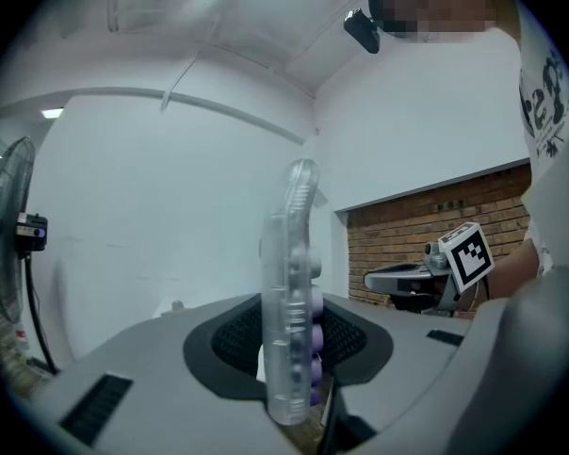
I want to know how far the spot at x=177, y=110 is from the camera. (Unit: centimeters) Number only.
74.7
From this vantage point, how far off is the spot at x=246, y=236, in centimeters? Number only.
95.5
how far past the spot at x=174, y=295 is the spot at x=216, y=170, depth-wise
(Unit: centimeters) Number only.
22.9
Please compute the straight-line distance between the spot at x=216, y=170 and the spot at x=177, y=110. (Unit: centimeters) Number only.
62.2
